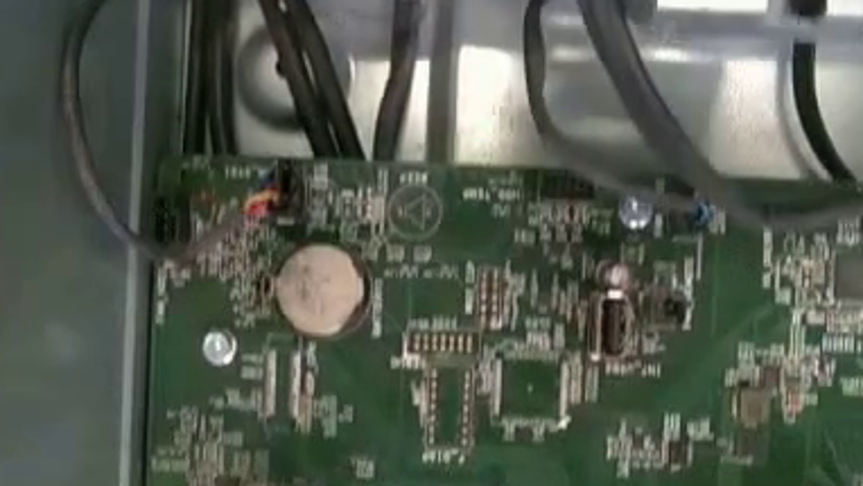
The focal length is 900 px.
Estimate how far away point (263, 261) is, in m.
0.21
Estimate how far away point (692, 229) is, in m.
0.20
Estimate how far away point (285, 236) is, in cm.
20.7
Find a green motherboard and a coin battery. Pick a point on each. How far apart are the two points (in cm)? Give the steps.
Green motherboard: pixel (520, 385), depth ≈ 20.6 cm
Coin battery: pixel (319, 288), depth ≈ 20.1 cm
Difference in the image plane ≈ 5.0 cm
Depth difference = 20.6 - 20.1 = 0.5 cm
Total distance = √(difference in the image plane² + depth difference²) = √(5.0² + 0.5²) = 5.0 cm
